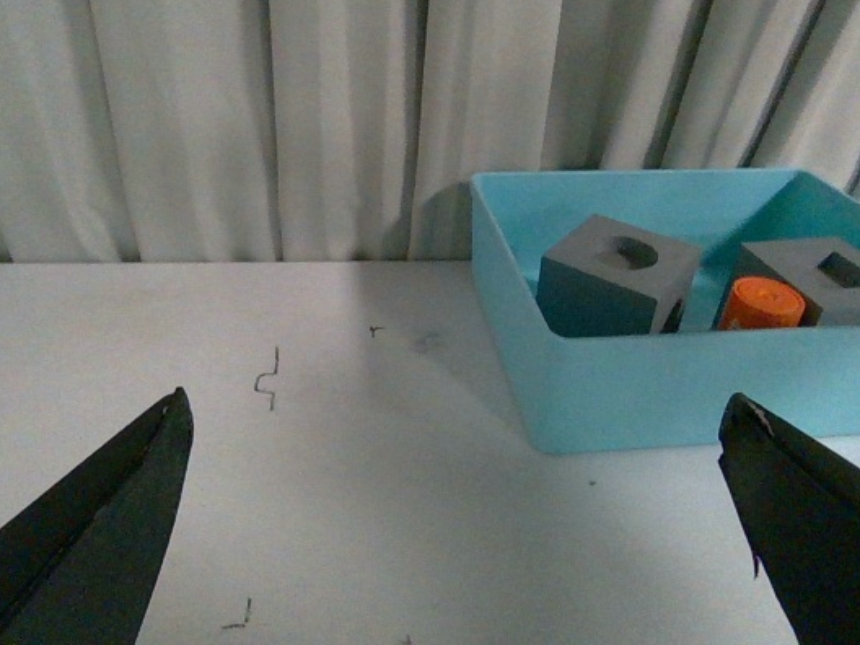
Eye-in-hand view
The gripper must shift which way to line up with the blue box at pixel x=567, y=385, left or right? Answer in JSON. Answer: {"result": "right"}
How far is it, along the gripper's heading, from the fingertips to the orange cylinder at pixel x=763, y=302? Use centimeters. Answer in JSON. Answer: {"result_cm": 28.7}
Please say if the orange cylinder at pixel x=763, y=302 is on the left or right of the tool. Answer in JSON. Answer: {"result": "right"}
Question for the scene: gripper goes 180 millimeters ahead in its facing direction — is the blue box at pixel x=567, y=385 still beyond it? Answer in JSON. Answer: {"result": true}
